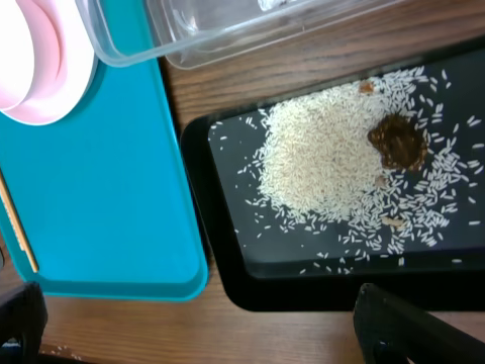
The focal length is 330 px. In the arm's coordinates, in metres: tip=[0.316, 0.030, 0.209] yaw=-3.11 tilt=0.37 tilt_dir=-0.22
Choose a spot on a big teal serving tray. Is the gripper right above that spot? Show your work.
Big teal serving tray: pixel (92, 166)
Where the gripper would land: (287, 145)
Gap right in the image ≈ -0.214 m
Gap up in the image ≈ -0.044 m
Image right, in the arm's axes = (cos(yaw), sin(yaw)) = (cos(-3.11), sin(-3.11)) = (-1.000, -0.032)
Image up, in the arm's axes = (-sin(yaw), cos(yaw)) = (0.032, -1.000)
Move = gap right · image right + gap up · image up = -0.214 · (-1.000, -0.032) + (-0.044) · (0.032, -1.000) = (0.213, 0.051) m
Target = tip + move = (0.316, 0.030) + (0.213, 0.051) = (0.529, 0.081) m
Distance to move = √(0.213² + 0.051²) = 0.219 m
Lined up (within 0.02 m)? 0.219 ≥ 0.02, so no
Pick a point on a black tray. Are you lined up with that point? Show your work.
Black tray: pixel (478, 284)
Where the gripper would land: (287, 145)
Gap right in the image ≈ 0.156 m
Gap up in the image ≈ -0.095 m
Image right, in the arm's axes = (cos(yaw), sin(yaw)) = (cos(-3.11), sin(-3.11)) = (-1.000, -0.032)
Image up, in the arm's axes = (-sin(yaw), cos(yaw)) = (0.032, -1.000)
Move = gap right · image right + gap up · image up = 0.156 · (-1.000, -0.032) + (-0.095) · (0.032, -1.000) = (-0.159, 0.090) m
Target = tip + move = (0.316, 0.030) + (-0.159, 0.090) = (0.157, 0.120) m
Distance to move = √((-0.159)² + 0.090²) = 0.183 m
Lined up (within 0.02 m)? 0.183 ≥ 0.02, so no
